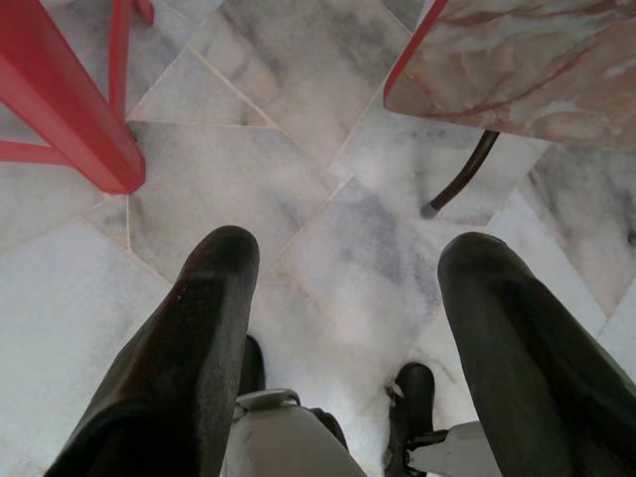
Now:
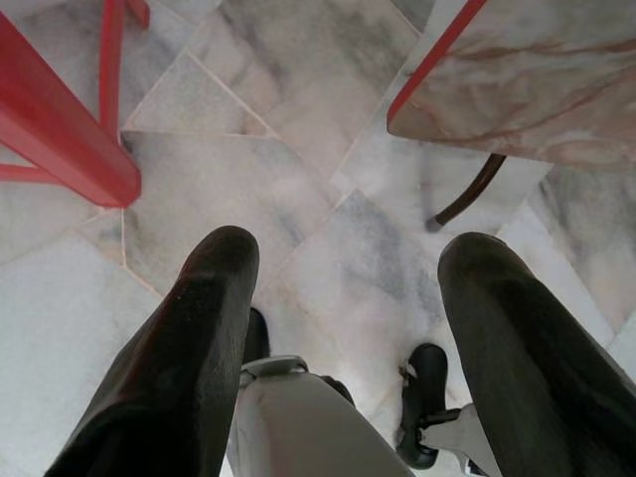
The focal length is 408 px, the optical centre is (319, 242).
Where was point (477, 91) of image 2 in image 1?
[467, 59]
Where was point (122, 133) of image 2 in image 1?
[128, 123]
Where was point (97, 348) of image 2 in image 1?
[102, 330]
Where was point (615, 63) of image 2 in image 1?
[591, 25]
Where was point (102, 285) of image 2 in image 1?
[107, 269]
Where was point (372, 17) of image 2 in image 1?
[364, 17]
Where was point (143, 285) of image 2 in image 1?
[147, 269]
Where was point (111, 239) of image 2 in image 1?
[116, 225]
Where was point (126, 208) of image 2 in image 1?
[131, 194]
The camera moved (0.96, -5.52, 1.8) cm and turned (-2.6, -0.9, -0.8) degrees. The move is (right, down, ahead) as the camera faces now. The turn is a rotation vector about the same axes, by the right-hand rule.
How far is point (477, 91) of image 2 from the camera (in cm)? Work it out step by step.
In image 1: (467, 59)
Lens distortion: small
Corrected for the turn = (467, 59) rotated by (2.6, 0.9, 0.8) degrees = (480, 37)
Disparity in y = 37 - 91 = -54 px
Pixels from centre = 37 - 242 = -205 px
Depth = (focal length * move down - pixels from centre * move ahead) / disparity = (408 * (-5.52) - (-205) * 1.8) / (-54) = (-2252.16 - (-369)) / (-54) = -1883.16 / (-54) = 34.9 cm
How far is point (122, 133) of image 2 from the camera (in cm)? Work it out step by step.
In image 1: (128, 123)
Lens distortion: small
Corrected for the turn = (128, 123) rotated by (2.6, 0.9, 0.8) degrees = (135, 101)
Disparity in y = 101 - 133 = -32 px
Pixels from centre = 101 - 242 = -141 px
Depth = (focal length * move down - pixels from centre * move ahead) / disparity = (408 * (-5.52) - (-141) * 1.8) / (-32) = (-2252.16 - (-253.8)) / (-32) = -1998.36 / (-32) = 62.4 cm
